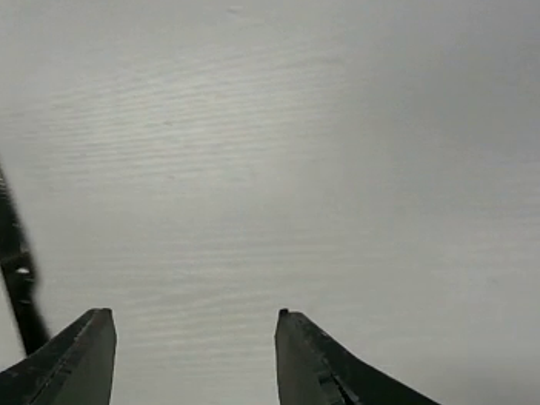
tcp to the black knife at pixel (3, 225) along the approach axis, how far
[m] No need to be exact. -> 0.14 meters.
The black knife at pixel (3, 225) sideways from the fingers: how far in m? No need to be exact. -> Left: 0.10 meters.
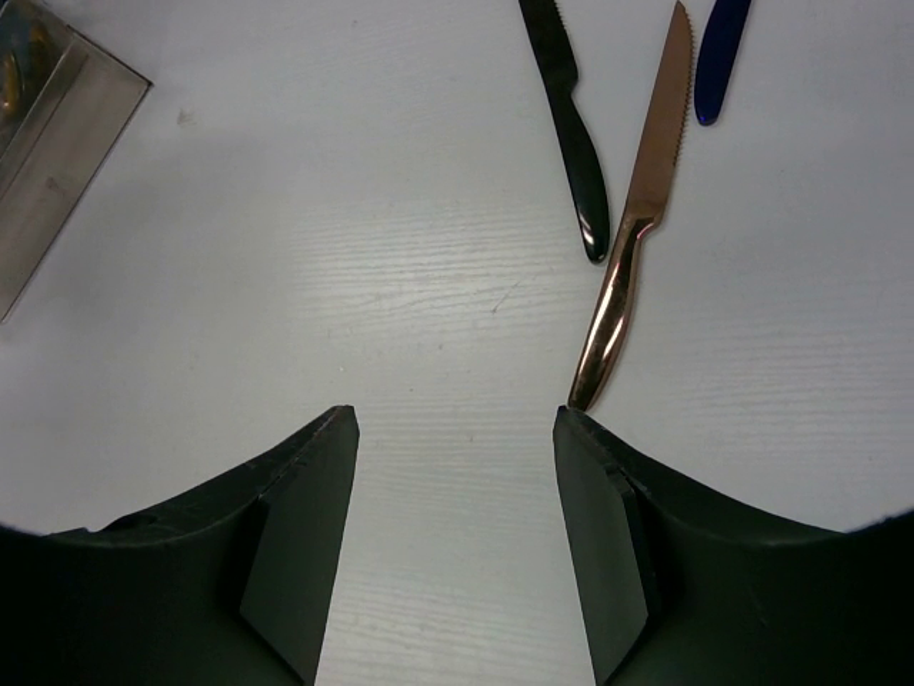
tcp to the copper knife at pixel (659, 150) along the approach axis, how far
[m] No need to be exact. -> 0.17 meters.
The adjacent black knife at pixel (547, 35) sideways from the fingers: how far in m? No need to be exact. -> Right: 0.05 meters.
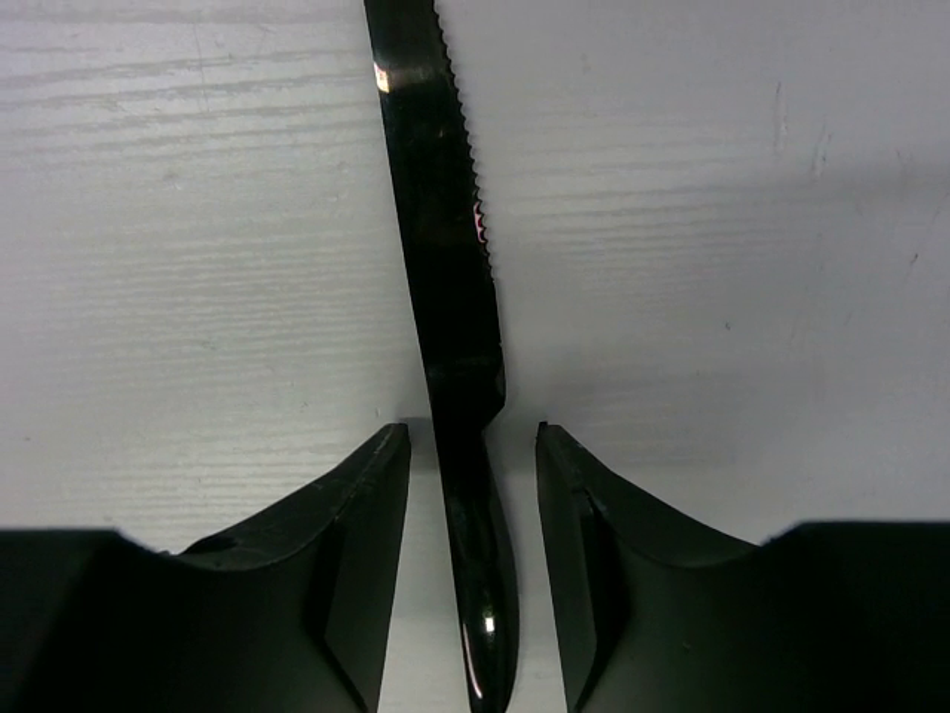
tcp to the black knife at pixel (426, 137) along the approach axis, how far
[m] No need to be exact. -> 0.04 meters.
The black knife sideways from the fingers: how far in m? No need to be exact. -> Left: 0.01 meters.
